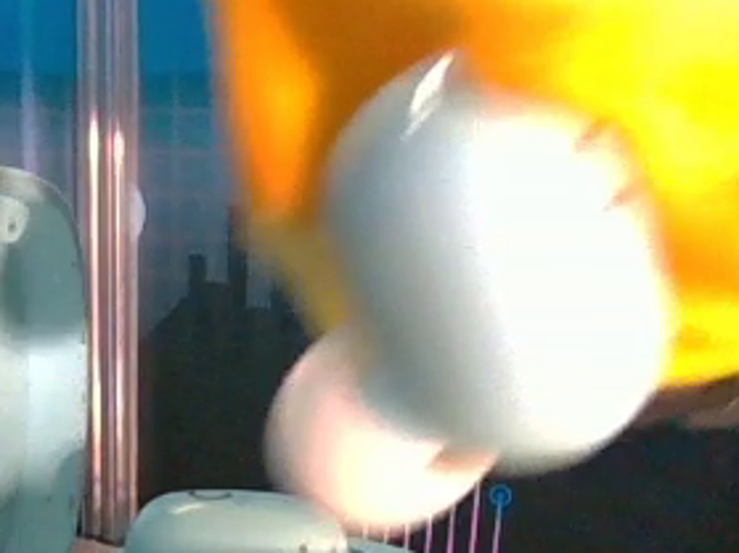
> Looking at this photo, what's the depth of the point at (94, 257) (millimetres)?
About 897 millimeters.
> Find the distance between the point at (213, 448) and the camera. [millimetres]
About 904 millimeters.
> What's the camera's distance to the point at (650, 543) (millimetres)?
About 760 millimeters.
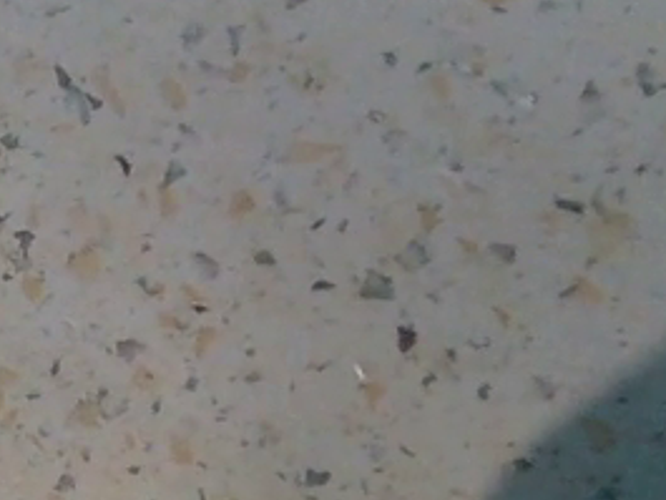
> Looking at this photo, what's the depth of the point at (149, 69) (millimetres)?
About 100 millimeters.
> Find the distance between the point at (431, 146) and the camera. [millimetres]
About 94 millimeters.
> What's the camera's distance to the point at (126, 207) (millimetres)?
About 101 millimeters.
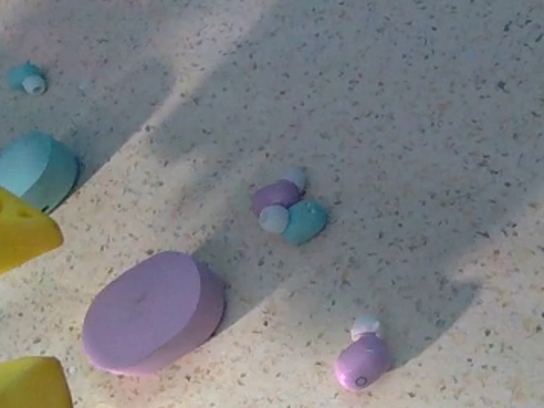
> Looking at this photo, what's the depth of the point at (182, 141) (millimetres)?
About 321 millimeters.
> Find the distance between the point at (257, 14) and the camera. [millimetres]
About 336 millimeters.
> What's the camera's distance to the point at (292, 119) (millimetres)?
About 293 millimeters.
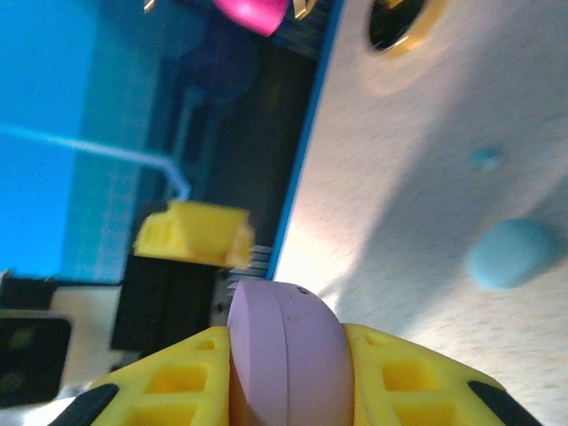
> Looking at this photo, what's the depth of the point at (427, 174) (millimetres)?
About 364 millimeters.
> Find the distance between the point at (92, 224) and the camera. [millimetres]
About 652 millimeters.
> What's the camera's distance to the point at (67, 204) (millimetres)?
About 631 millimeters.
